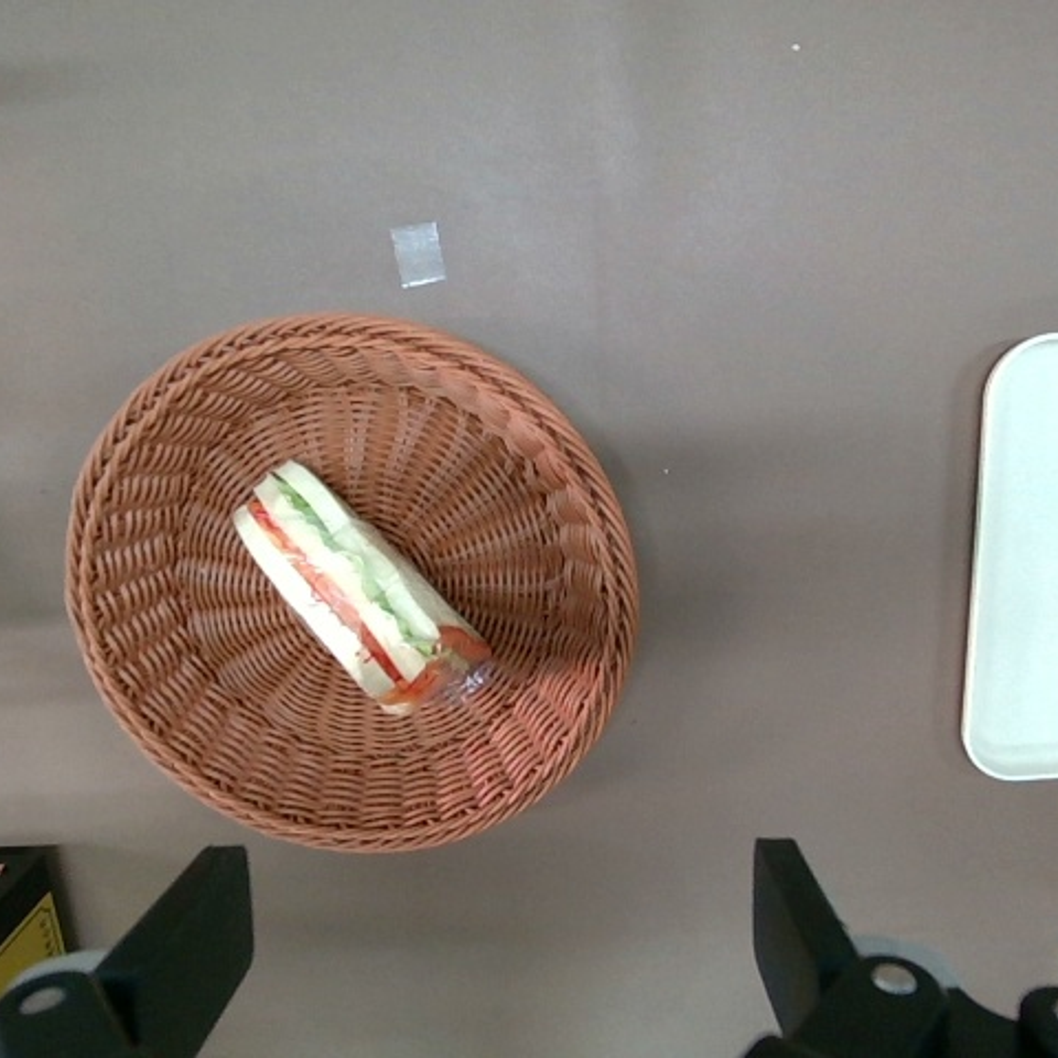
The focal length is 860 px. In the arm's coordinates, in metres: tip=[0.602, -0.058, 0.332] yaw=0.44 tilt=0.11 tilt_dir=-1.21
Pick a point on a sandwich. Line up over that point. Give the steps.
Sandwich: at (358, 591)
Spot straight below the gripper: (538, 484)
Gap right in the image ≈ -0.082 m
Gap up in the image ≈ -0.034 m
Image right, in the arm's axes = (cos(yaw), sin(yaw)) = (cos(0.44), sin(0.44)) = (0.905, 0.426)
Image up, in the arm's axes = (-sin(yaw), cos(yaw)) = (-0.426, 0.905)
Move = gap right × image right + gap up × image up = -0.082 × (0.905, 0.426) + (-0.034) × (-0.426, 0.905) = (-0.060, -0.066) m
Target = tip + move = (0.602, -0.058) + (-0.060, -0.066) = (0.542, -0.124) m
Length of the move = √((-0.060)² + (-0.066)²) = 0.089 m
Already lined up (within 0.02 m)? 0.089 ≥ 0.02, so no
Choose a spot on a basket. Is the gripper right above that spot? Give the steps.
Basket: at (179, 662)
Spot straight below the gripper: (538, 484)
Gap right in the image ≈ -0.208 m
Gap up in the image ≈ -0.101 m
Image right, in the arm's axes = (cos(yaw), sin(yaw)) = (cos(0.44), sin(0.44)) = (0.905, 0.426)
Image up, in the arm's axes = (-sin(yaw), cos(yaw)) = (-0.426, 0.905)
Move = gap right × image right + gap up × image up = -0.208 × (0.905, 0.426) + (-0.101) × (-0.426, 0.905) = (-0.145, -0.180) m
Target = tip + move = (0.602, -0.058) + (-0.145, -0.180) = (0.457, -0.238) m
Length of the move = √((-0.145)² + (-0.180)²) = 0.231 m
Lined up (within 0.02 m)? 0.231 ≥ 0.02, so no
